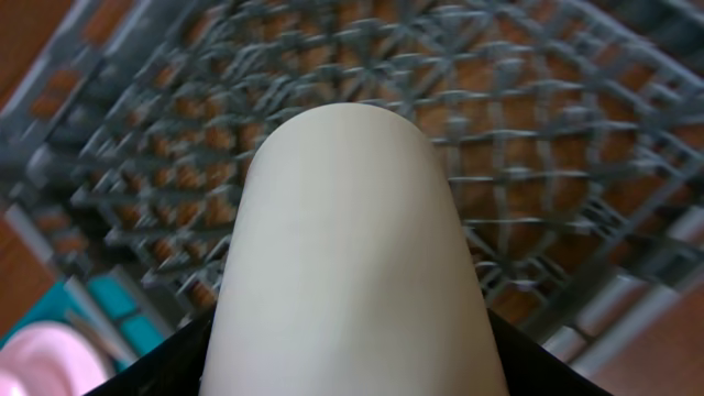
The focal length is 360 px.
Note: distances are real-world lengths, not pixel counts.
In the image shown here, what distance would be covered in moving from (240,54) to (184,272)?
24.0 cm

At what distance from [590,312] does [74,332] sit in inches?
20.70

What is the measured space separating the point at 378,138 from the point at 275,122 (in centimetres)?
28.8

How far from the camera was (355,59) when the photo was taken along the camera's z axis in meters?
0.35

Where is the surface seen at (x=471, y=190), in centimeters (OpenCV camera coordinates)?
(11.1, -0.5, 32.3)

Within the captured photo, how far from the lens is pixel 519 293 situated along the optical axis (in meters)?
0.31

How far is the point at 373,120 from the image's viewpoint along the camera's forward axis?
0.10 metres

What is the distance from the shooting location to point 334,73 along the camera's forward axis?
1.147 ft

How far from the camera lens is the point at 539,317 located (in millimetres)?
299

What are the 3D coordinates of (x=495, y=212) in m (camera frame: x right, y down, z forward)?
(0.130, 0.015, 0.317)

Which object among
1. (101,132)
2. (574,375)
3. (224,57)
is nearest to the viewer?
(574,375)

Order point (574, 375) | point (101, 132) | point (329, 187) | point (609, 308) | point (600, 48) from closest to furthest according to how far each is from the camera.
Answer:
point (574, 375), point (329, 187), point (609, 308), point (600, 48), point (101, 132)

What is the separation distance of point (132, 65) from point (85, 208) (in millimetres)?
167

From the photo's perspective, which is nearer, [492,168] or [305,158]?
[305,158]

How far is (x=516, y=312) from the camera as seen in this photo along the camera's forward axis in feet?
1.02

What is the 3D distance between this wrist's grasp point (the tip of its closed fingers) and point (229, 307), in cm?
3.3

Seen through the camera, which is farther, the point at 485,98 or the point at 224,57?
the point at 224,57

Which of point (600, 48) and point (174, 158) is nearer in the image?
point (600, 48)

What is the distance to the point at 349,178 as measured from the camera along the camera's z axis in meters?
0.08

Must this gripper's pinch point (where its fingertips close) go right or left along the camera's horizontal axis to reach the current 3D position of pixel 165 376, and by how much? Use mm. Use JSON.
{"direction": "left", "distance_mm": 32}

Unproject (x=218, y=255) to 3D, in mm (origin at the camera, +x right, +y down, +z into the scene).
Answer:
(-138, 63, 377)

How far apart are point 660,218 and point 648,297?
107mm

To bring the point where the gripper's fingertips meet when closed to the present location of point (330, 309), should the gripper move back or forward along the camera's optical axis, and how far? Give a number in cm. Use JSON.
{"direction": "back", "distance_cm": 3.0}

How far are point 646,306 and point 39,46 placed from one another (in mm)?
680

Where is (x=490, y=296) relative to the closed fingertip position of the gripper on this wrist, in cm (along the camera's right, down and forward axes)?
(12.6, 5.4, 22.1)

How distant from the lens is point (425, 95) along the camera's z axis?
1.095ft

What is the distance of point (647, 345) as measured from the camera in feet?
0.96
